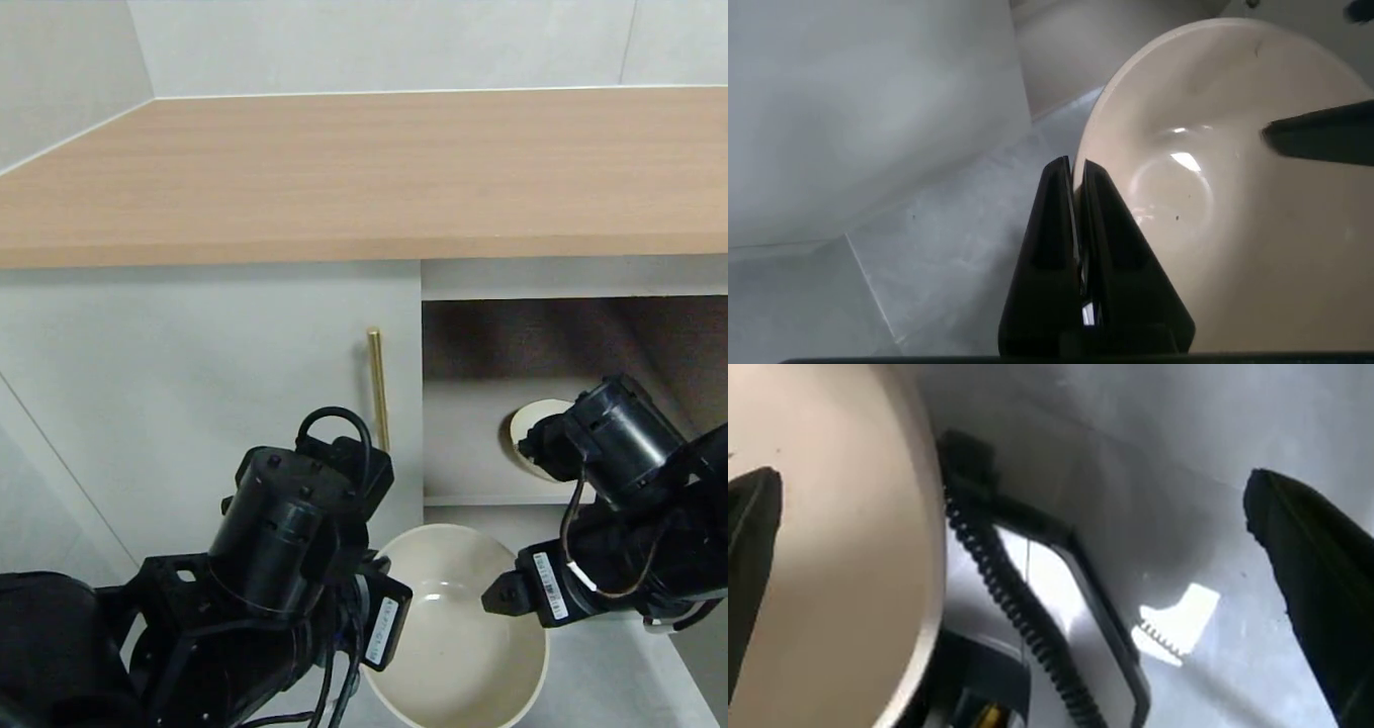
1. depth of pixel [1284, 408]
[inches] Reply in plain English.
Relative to the camera, pixel [1284, 408] sits at a depth of 23.9 in.
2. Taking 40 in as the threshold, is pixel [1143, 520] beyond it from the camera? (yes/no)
no
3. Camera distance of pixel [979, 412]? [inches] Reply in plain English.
Along the camera's viewing axis, pixel [979, 412] is 25.2 in out.
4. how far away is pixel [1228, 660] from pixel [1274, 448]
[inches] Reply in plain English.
Measured point to point, pixel [1274, 448] and pixel [1228, 660] are 9.2 in apart.
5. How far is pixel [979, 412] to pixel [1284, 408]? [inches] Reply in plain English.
Pixel [979, 412] and pixel [1284, 408] are 11.7 in apart.
